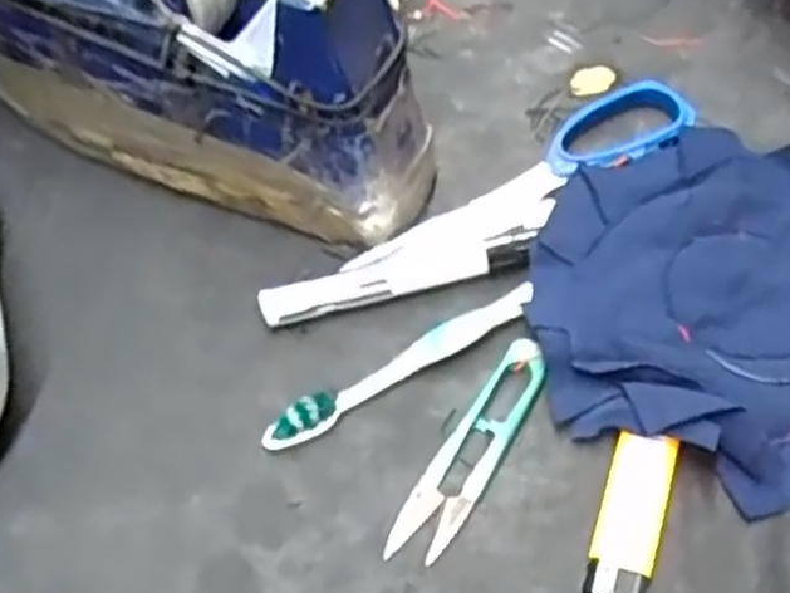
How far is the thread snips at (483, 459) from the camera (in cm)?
37.4
